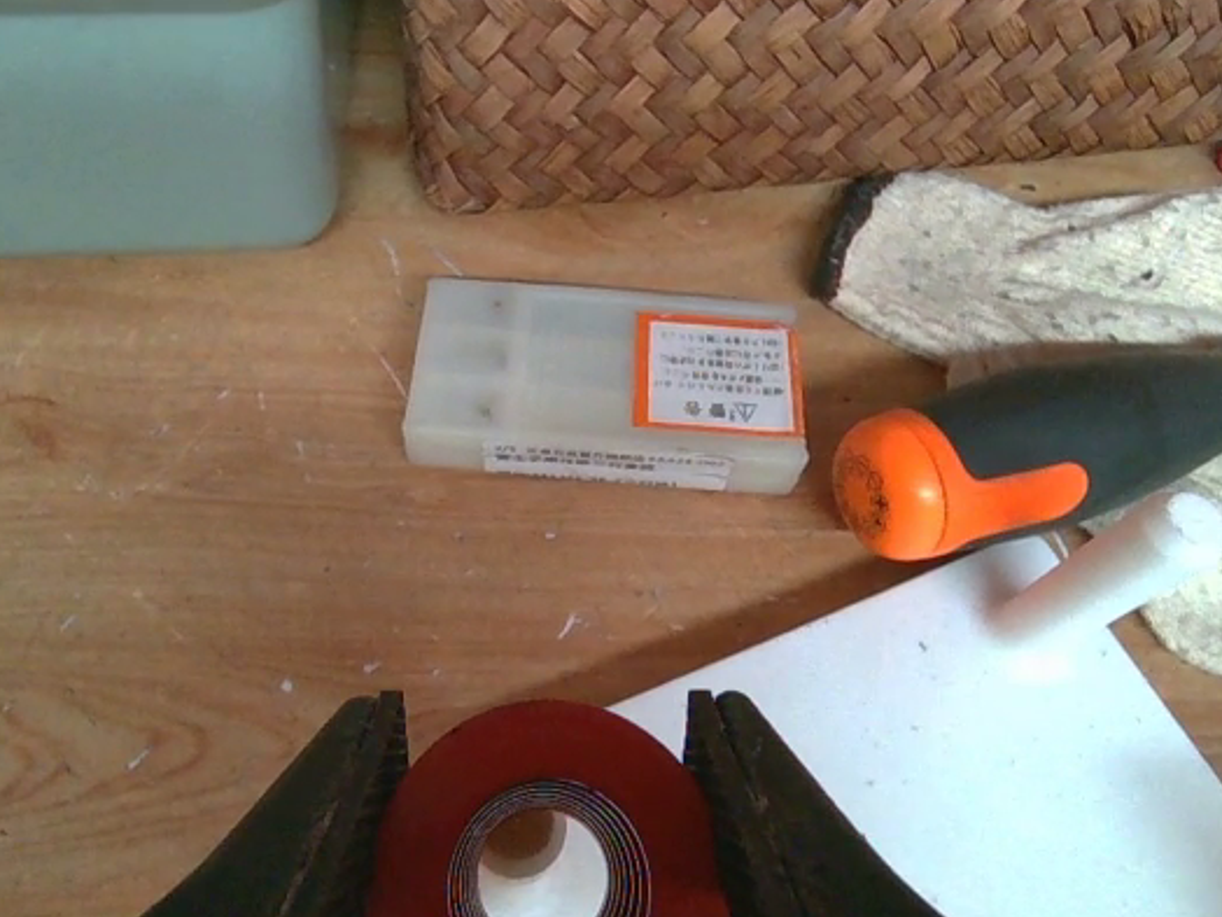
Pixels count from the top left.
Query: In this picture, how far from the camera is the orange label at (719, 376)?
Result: The camera is 0.227 meters from the orange label at (719, 376).
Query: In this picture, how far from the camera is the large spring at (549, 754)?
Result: The camera is 0.086 meters from the large spring at (549, 754).
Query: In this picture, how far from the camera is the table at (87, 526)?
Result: The camera is 0.218 meters from the table at (87, 526).
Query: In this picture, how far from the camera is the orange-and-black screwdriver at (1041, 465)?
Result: The camera is 0.191 meters from the orange-and-black screwdriver at (1041, 465).
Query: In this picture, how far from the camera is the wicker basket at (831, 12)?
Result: The camera is 0.223 meters from the wicker basket at (831, 12).
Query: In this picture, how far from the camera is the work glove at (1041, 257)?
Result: The camera is 0.257 meters from the work glove at (1041, 257).
